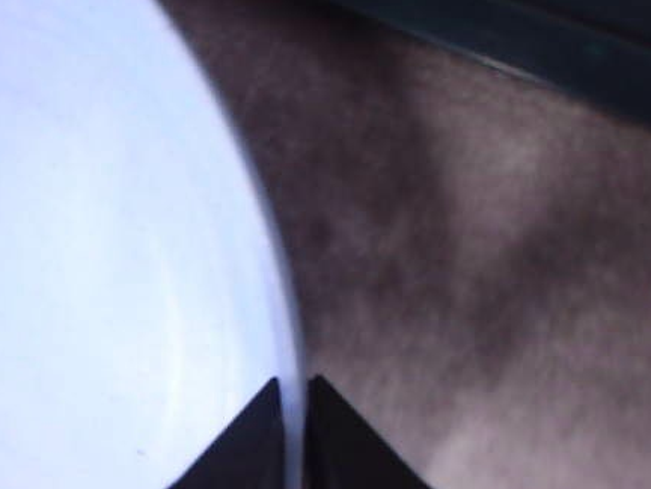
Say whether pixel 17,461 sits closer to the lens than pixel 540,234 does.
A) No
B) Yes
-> A)
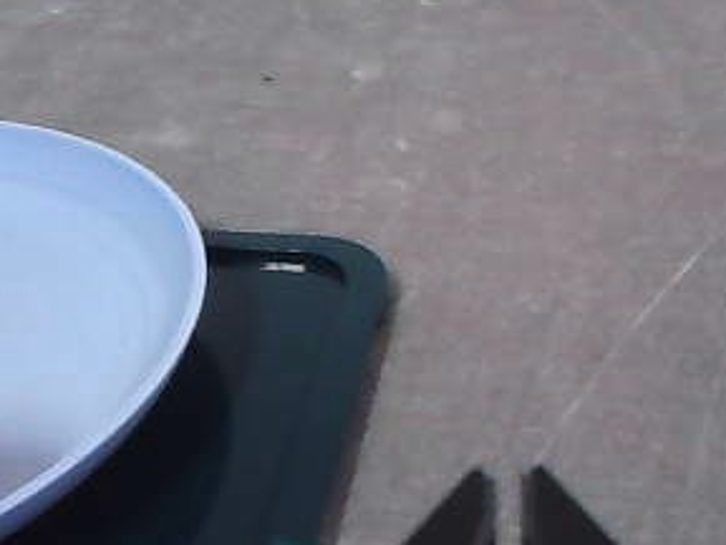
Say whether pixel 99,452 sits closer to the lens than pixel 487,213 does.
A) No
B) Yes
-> B)
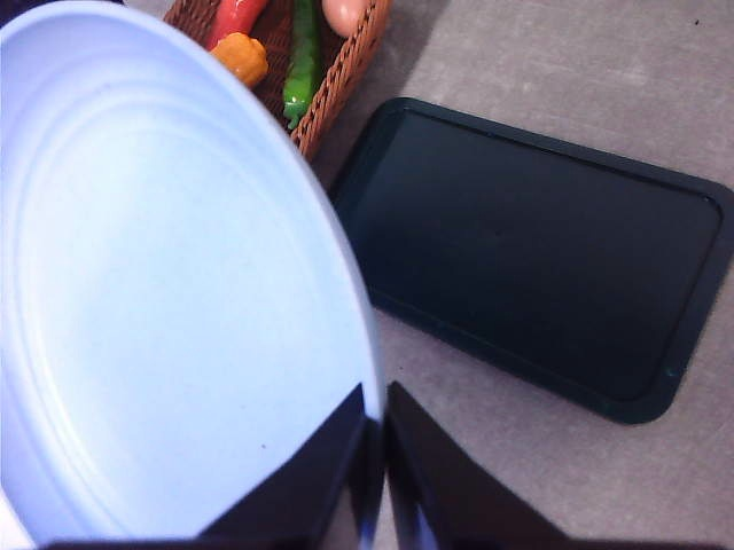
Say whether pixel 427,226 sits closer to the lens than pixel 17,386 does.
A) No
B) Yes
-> A)
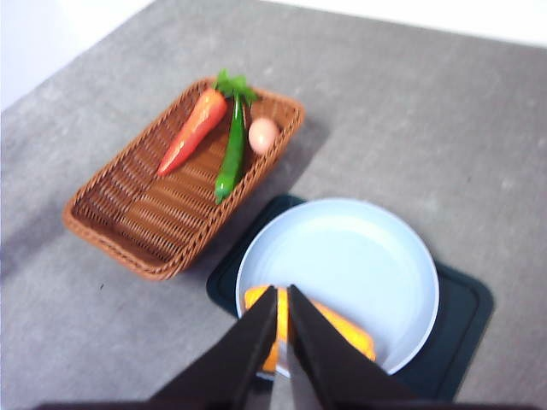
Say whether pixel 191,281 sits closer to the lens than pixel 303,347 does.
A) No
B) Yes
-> A)
